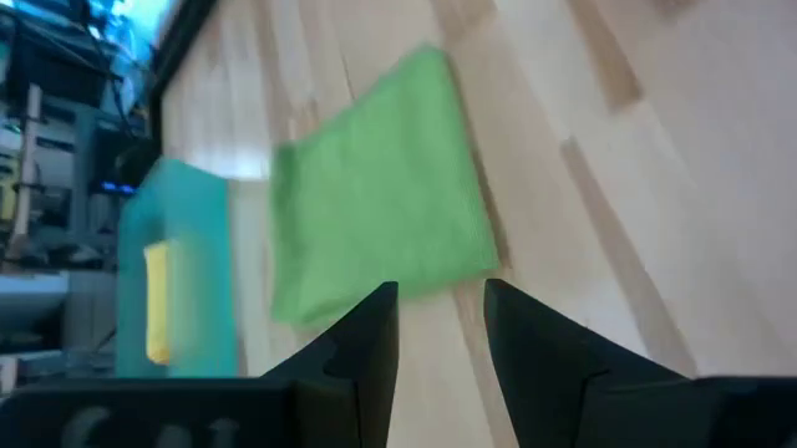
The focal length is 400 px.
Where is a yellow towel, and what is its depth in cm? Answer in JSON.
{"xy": [156, 253], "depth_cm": 48.4}
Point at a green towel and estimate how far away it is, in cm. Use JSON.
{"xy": [380, 219], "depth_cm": 28.1}
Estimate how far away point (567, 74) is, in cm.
20.5
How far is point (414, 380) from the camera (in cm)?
24.9
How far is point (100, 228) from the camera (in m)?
2.43
